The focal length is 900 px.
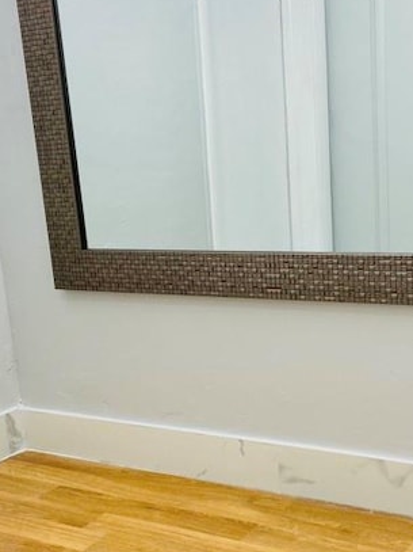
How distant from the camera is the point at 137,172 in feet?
5.29

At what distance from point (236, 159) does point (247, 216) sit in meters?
0.10

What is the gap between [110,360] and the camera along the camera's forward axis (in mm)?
1719

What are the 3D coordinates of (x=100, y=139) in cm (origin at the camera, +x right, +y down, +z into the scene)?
(-19, -25, 163)

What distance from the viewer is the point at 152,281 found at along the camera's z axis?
1.61 m

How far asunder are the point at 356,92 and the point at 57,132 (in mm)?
566

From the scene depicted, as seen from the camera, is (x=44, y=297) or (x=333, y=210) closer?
(x=333, y=210)

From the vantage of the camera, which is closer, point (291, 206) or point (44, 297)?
point (291, 206)

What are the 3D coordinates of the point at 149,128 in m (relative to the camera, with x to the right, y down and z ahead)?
(-0.10, -0.26, 1.59)

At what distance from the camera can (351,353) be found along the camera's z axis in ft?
4.78

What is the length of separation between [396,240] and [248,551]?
0.53 meters

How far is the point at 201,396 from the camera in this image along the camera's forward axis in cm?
162

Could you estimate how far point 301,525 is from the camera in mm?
1449

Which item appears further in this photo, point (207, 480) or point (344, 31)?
point (207, 480)

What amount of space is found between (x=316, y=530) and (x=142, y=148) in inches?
28.4

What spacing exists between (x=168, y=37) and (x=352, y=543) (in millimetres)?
889

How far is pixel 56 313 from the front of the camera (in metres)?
1.76

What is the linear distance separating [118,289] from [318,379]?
1.35 ft

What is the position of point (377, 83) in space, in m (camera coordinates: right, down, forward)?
(0.26, -0.29, 1.37)

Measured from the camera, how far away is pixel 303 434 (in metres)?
1.53

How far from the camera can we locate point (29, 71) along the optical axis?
165 cm
